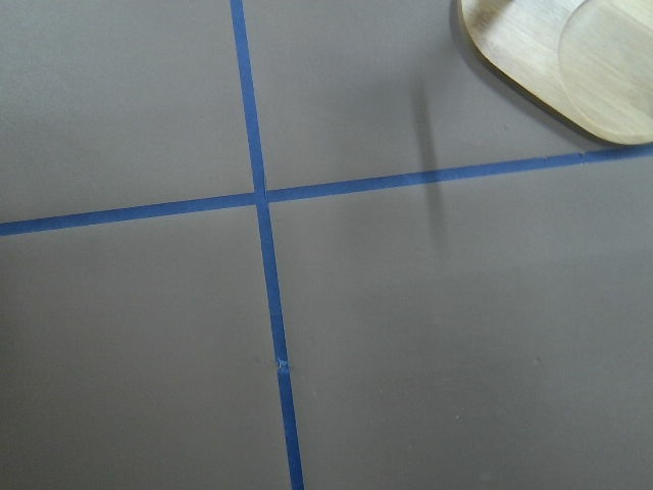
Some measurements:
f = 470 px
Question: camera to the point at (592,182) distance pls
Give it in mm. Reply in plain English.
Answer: The depth of the point at (592,182) is 392 mm.

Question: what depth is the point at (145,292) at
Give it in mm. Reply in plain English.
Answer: The camera sees the point at (145,292) at a depth of 370 mm.

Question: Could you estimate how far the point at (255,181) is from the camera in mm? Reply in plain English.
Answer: The distance between the lens and the point at (255,181) is 377 mm.

